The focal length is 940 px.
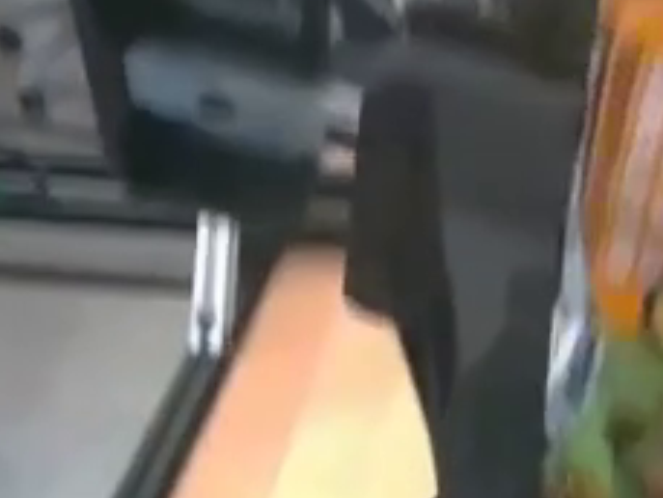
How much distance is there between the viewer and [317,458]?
51.2cm

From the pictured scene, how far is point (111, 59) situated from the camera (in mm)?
164

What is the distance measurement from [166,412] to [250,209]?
0.388 m

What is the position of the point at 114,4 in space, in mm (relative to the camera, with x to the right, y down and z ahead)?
(-31, -36, 157)

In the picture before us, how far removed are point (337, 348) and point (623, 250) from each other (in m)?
0.498

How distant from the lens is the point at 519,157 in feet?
0.437

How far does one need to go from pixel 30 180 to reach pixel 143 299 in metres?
1.188

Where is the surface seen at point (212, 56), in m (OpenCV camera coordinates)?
(-0.017, -0.030, 0.163)

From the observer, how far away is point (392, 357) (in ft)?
1.857

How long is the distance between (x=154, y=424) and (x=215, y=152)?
0.394 metres

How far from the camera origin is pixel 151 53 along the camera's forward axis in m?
0.163

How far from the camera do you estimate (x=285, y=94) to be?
0.167 m

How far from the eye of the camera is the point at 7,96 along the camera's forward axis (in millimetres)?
2377

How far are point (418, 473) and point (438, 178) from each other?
0.379 m

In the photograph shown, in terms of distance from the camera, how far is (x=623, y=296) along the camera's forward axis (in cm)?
8.8

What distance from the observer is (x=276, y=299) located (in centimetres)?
62.3

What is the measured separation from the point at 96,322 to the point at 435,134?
5.743 ft

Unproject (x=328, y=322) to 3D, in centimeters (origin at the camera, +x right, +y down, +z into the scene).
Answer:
(0.1, 4.6, 59.8)
